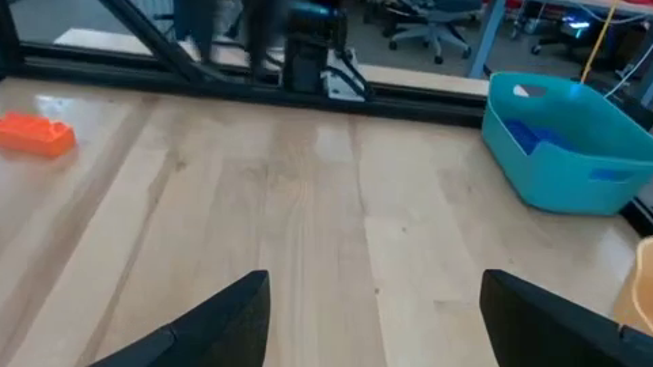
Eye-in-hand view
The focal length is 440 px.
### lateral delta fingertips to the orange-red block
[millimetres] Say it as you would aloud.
left by two hundred ninety-four millimetres

